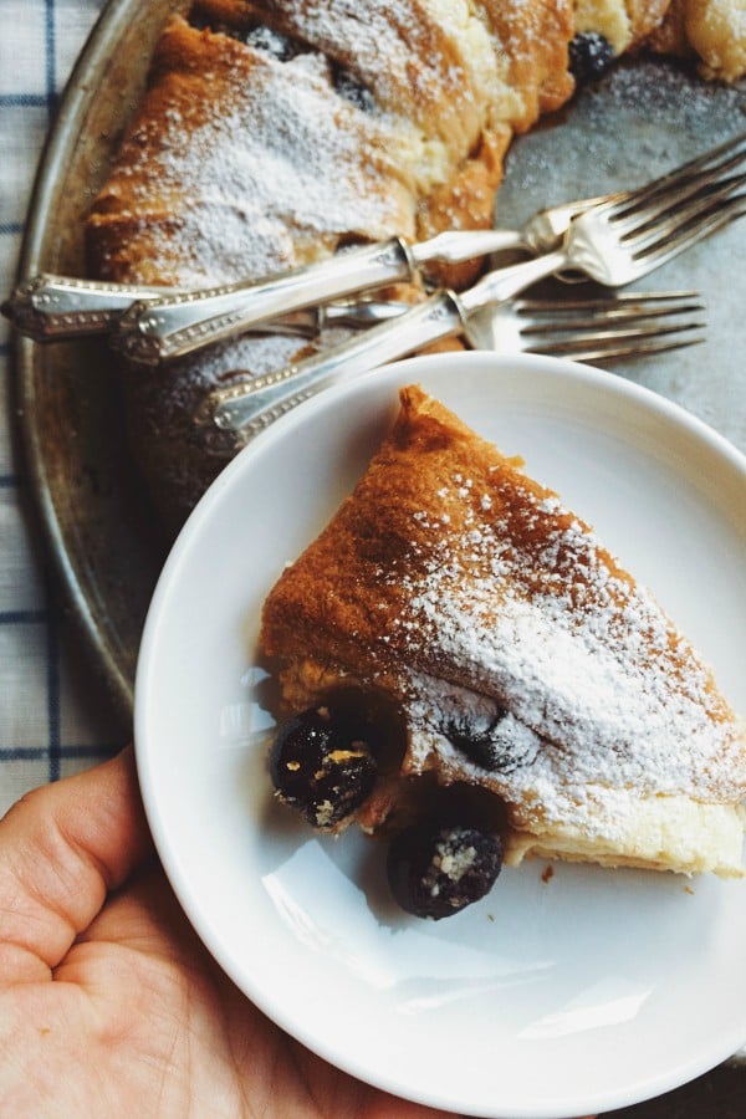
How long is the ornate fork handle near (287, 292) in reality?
~9 cm
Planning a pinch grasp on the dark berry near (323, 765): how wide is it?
~2 cm
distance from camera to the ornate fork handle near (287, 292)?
~39 cm
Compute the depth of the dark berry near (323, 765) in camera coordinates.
~36 cm
